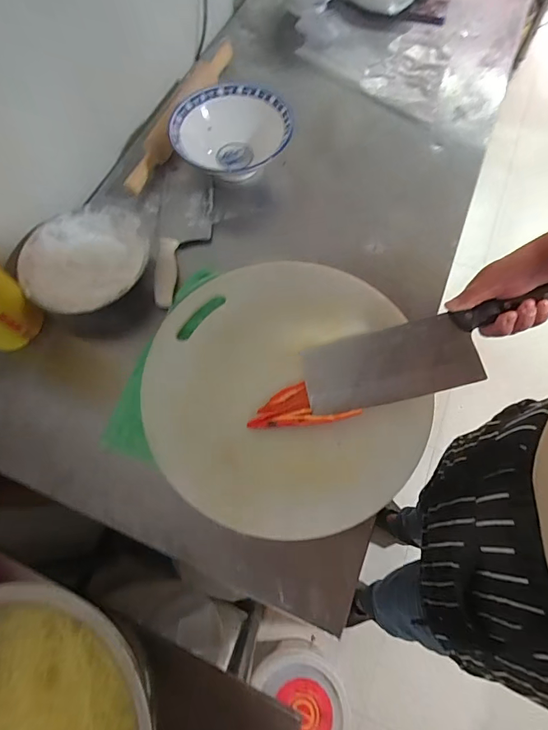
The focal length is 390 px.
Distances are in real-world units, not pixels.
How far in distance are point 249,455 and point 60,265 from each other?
38.8 centimetres

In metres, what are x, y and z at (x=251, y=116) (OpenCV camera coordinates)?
(-0.039, -0.429, 0.663)

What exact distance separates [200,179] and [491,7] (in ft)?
2.701

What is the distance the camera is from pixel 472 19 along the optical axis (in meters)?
0.841

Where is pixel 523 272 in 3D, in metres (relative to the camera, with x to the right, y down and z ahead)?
(0.279, -0.103, 0.431)

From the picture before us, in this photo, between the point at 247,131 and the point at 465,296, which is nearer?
the point at 465,296

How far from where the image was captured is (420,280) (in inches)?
23.38

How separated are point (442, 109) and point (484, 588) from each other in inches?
30.87

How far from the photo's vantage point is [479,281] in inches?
17.82

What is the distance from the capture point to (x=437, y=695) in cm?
102.3

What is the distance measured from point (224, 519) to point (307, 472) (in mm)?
108

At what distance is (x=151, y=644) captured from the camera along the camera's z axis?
0.489 meters

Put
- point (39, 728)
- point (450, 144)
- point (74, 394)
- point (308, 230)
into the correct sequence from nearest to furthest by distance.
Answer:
point (39, 728) → point (74, 394) → point (308, 230) → point (450, 144)

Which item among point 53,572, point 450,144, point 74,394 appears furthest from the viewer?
point 53,572

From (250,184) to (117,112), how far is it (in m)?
0.494

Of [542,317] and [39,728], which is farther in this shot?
[542,317]

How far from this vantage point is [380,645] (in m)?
1.065

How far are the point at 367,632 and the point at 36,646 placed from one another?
98.0 centimetres

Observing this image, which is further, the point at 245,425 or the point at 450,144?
the point at 450,144

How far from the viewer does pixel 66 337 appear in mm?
571

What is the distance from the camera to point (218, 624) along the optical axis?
81.8cm

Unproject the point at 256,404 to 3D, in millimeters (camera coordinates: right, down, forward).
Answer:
(-22, 51, 502)

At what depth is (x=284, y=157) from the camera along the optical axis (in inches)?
26.65
